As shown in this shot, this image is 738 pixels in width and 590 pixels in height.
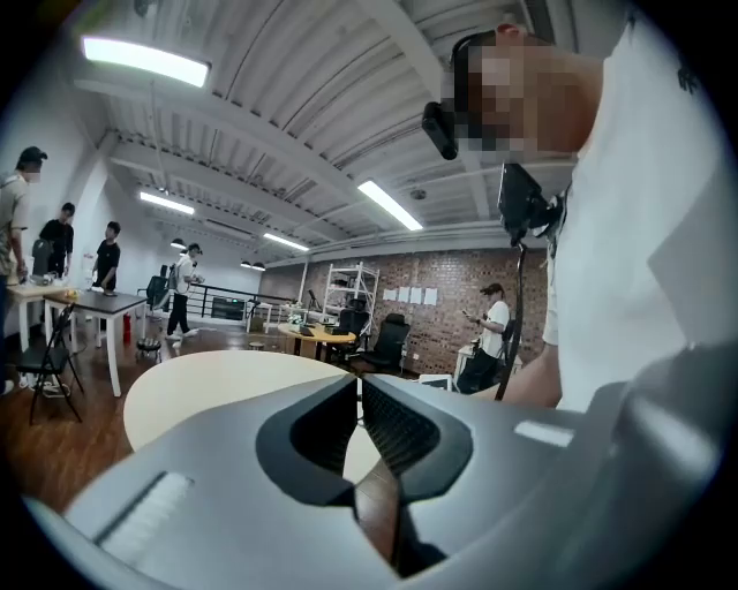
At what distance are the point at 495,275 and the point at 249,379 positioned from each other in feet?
8.164

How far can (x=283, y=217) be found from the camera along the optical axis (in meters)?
2.385

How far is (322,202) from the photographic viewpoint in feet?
7.861

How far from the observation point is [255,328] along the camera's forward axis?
10.400ft

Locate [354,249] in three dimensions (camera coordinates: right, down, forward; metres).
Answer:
(-0.252, -0.869, 3.331)

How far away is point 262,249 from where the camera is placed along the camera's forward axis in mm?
3547

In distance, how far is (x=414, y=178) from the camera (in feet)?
5.498

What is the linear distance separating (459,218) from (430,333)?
66.46 inches

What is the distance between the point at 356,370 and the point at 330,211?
243.6cm

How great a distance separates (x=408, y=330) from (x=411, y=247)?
4.393 ft

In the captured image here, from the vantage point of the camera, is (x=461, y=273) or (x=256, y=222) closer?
(x=461, y=273)

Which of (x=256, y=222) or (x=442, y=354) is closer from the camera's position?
(x=442, y=354)

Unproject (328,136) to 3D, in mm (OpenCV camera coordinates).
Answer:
(-357, -1430, 1247)

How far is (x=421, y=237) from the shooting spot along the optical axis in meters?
2.435

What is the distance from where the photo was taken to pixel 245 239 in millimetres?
3206

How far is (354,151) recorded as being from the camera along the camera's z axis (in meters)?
1.415

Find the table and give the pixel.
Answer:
(206, 392)
